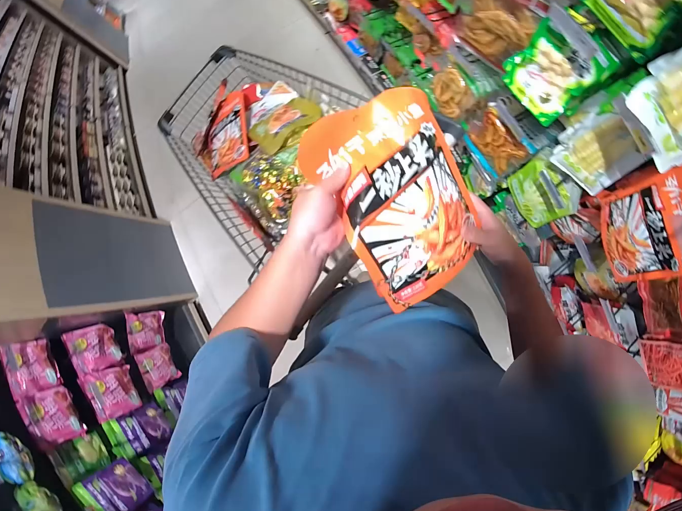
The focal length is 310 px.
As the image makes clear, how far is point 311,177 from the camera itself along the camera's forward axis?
0.373m

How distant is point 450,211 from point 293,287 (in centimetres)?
22.5

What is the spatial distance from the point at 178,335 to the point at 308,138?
1.758m

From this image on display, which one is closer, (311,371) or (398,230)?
(311,371)

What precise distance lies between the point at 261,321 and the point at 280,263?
0.075 meters

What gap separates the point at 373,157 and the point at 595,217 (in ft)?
2.345

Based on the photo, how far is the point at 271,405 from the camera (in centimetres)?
24.4

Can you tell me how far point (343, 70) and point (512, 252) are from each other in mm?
1658

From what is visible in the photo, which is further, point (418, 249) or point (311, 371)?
point (418, 249)

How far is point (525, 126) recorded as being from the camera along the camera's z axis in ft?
2.089

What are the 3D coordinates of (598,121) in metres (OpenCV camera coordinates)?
(0.483, -0.249, 0.395)

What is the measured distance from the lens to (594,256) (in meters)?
0.766

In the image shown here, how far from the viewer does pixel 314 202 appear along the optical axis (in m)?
0.353

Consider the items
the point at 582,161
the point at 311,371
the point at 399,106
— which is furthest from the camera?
the point at 582,161

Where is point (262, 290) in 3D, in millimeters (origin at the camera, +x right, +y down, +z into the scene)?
(-94, 42, 366)

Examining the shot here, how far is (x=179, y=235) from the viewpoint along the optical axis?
6.271 feet

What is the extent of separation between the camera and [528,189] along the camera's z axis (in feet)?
2.570

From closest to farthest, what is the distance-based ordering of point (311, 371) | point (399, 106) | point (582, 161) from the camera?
point (311, 371) → point (399, 106) → point (582, 161)

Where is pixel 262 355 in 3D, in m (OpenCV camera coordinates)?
(-0.092, 0.117, 0.342)

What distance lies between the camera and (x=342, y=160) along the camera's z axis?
0.377 meters

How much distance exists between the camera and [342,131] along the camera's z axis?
37.0cm

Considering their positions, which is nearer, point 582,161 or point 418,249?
point 418,249

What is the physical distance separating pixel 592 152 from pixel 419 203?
1.525 ft
